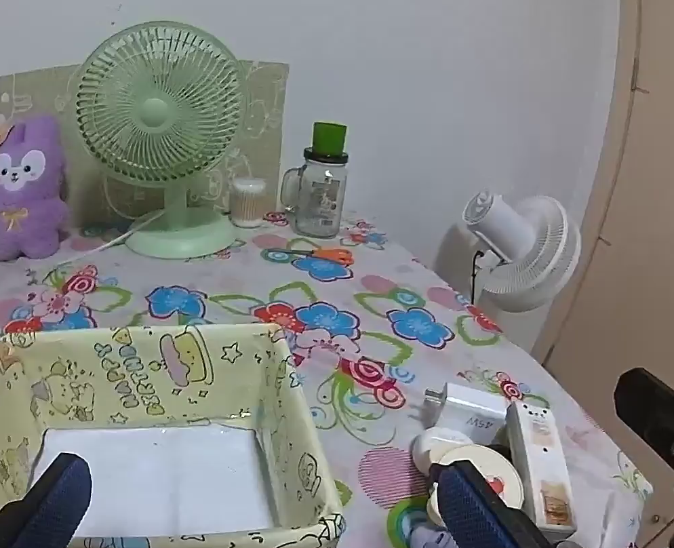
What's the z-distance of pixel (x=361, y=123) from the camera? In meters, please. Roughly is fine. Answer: 0.79 m
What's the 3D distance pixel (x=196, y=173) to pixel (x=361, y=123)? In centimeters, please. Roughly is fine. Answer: 40 cm
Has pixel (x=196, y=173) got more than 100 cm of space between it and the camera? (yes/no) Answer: no
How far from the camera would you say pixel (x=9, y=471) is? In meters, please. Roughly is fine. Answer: 0.17 m
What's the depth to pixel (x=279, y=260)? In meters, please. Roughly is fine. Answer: 0.59 m
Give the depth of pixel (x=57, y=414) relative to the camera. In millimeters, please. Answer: 237 mm
